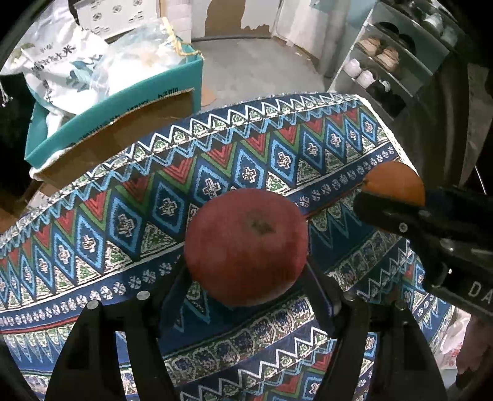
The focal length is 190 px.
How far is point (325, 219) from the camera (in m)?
0.161
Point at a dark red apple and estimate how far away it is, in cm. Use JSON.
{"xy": [247, 240], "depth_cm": 7.9}
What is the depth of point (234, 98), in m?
0.708
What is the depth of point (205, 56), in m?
0.832
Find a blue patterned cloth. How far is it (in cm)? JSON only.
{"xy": [110, 233], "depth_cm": 11.2}
